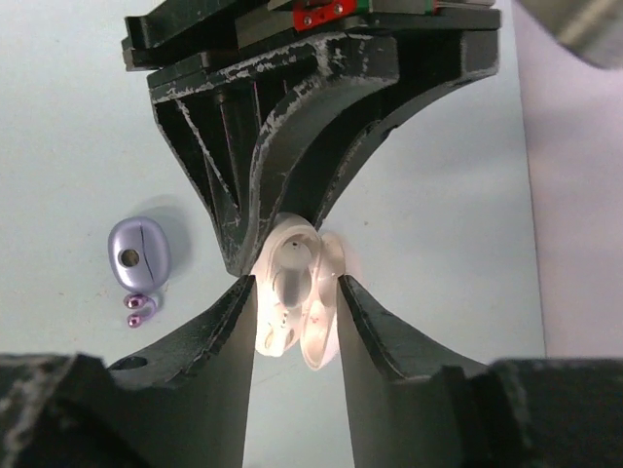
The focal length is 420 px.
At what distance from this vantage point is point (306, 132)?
11.8 centimetres

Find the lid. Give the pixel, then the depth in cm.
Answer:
[325,302], 16.8 cm

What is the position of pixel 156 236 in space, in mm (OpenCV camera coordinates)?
(-131, 2, 348)

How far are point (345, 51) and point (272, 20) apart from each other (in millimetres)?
31

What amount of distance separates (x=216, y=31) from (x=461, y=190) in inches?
17.06

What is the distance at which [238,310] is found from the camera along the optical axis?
10.5cm

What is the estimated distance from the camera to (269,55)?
0.319 ft

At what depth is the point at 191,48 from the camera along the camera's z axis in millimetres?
133

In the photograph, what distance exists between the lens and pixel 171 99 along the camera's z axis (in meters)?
0.15

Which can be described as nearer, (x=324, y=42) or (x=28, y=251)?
(x=324, y=42)

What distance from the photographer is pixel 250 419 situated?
0.41m

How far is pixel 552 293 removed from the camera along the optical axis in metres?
0.55

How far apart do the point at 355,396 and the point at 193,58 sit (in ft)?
0.34

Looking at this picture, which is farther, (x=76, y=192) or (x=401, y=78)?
(x=76, y=192)

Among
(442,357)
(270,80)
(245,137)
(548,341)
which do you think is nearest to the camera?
(442,357)

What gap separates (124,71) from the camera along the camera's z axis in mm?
354

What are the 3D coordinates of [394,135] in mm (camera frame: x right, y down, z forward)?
(91, -109, 465)

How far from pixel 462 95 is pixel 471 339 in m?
0.29
